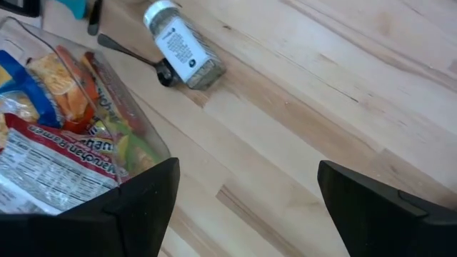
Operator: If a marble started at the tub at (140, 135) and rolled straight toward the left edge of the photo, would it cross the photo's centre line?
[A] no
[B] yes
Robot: [A]
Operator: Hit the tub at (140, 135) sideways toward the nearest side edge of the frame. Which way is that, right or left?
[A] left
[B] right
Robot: [A]
